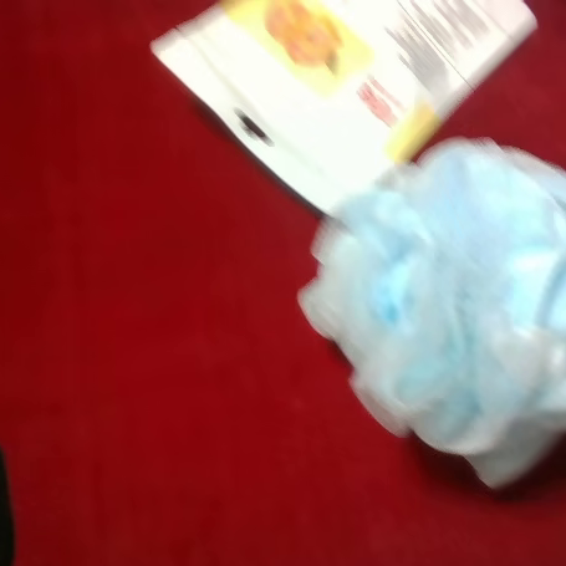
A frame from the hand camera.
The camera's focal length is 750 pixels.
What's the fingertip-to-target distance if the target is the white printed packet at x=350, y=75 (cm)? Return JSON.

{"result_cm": 34}

